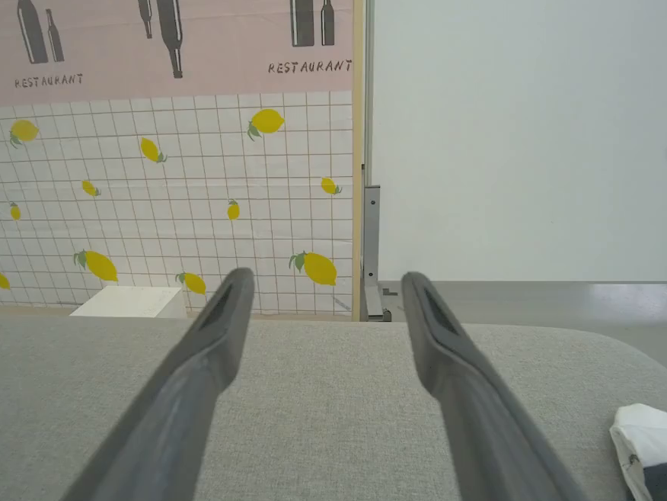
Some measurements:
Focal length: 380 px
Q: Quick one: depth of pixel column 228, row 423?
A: 294 millimetres.
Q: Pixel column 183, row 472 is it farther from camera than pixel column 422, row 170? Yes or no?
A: No.
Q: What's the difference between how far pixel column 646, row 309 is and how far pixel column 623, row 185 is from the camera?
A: 162 millimetres.
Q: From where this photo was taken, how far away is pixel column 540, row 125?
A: 945 millimetres.
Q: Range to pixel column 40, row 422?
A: 290 millimetres.
